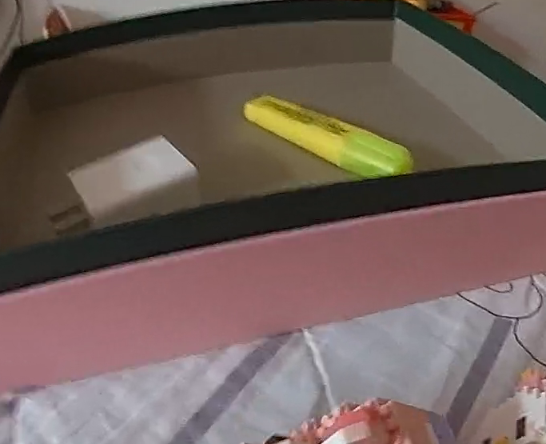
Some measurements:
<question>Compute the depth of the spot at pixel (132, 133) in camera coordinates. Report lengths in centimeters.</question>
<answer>27.6 centimeters.</answer>
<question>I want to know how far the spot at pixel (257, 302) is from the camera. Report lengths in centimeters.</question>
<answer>15.5 centimeters.</answer>
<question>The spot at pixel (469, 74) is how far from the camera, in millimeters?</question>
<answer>275 millimeters.</answer>
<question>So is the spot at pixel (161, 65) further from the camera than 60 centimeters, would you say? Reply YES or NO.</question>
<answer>NO.</answer>
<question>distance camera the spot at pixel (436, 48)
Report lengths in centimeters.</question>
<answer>30.4 centimeters.</answer>
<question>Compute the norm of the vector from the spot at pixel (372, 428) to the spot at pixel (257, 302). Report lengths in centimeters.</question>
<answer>7.1 centimeters.</answer>
